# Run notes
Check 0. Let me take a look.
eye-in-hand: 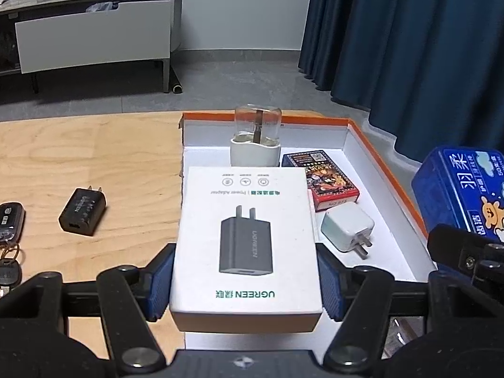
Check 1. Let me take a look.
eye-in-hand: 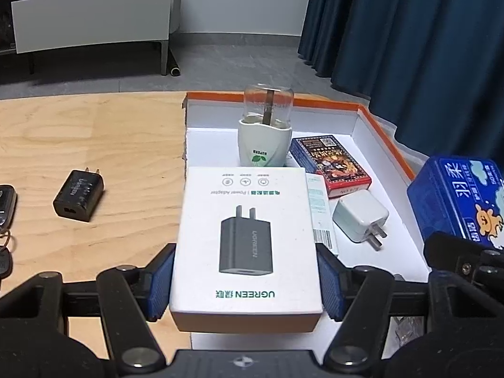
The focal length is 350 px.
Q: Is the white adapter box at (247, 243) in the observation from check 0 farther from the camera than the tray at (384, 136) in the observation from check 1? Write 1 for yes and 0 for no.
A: 0
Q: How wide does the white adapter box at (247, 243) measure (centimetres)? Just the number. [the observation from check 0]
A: 5.5
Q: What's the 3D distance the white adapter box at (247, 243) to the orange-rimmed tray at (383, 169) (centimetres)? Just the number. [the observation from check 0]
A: 29.5
